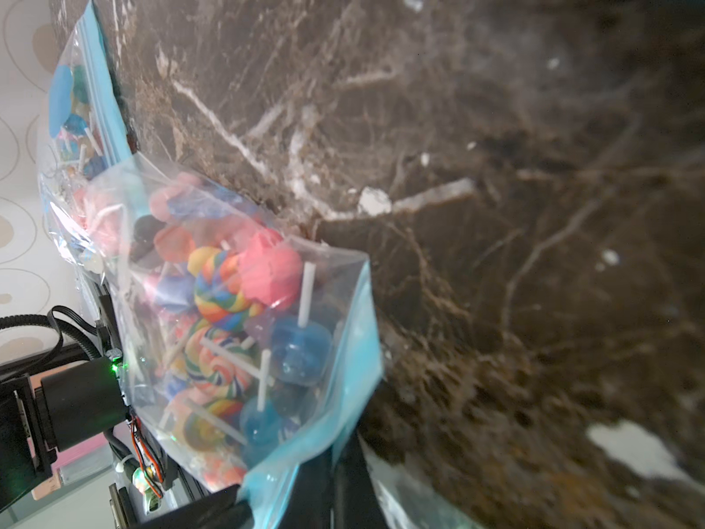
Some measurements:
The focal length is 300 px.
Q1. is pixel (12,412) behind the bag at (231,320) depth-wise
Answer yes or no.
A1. yes

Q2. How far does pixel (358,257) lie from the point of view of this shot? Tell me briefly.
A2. Roughly 8.1 centimetres.

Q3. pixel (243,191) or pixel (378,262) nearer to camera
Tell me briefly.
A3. Pixel (378,262) is closer.

